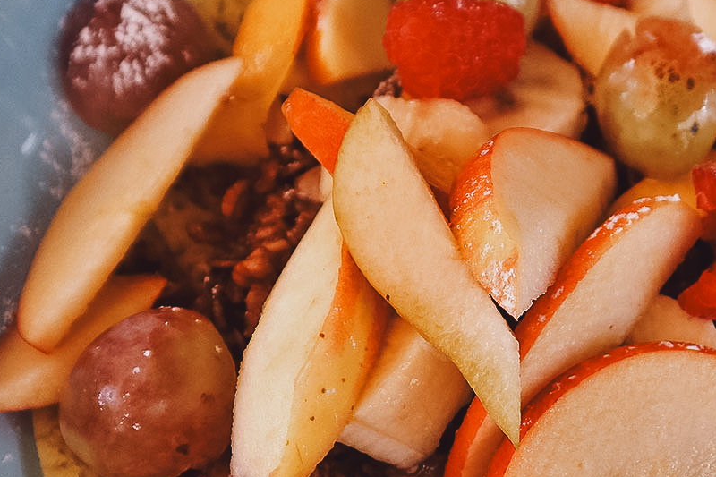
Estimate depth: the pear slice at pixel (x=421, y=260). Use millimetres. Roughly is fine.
roughly 154 millimetres
